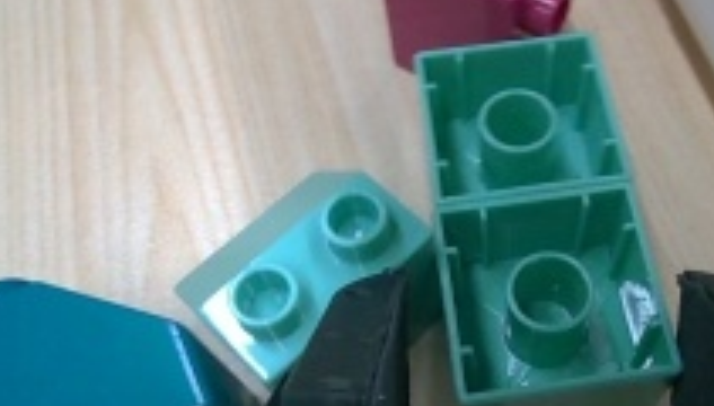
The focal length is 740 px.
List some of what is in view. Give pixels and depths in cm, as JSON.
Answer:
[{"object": "mint brick", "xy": [306, 272], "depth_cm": 9.6}, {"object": "dark teal brick", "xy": [69, 390], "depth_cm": 10.0}, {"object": "upside-down green brick", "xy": [543, 296], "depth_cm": 9.5}]

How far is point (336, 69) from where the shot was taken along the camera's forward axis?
16.3 cm

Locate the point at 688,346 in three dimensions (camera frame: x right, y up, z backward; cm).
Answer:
(4.1, -1.8, -8.5)

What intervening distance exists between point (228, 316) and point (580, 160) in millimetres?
57

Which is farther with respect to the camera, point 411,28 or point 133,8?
point 133,8

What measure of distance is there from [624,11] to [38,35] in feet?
0.43

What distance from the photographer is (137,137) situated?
162 mm

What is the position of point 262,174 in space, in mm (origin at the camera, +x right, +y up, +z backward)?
(-18, 5, -152)

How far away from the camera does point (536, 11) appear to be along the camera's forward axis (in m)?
0.13

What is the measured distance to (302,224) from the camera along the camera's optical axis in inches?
3.94

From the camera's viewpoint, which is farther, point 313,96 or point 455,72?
point 313,96

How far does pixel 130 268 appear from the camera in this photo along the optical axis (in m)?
0.15

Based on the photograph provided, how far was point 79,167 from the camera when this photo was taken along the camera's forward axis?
0.16m

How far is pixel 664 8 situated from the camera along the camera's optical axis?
15.8 centimetres

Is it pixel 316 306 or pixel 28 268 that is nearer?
pixel 316 306

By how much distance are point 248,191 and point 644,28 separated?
0.297 feet

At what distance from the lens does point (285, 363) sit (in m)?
0.09
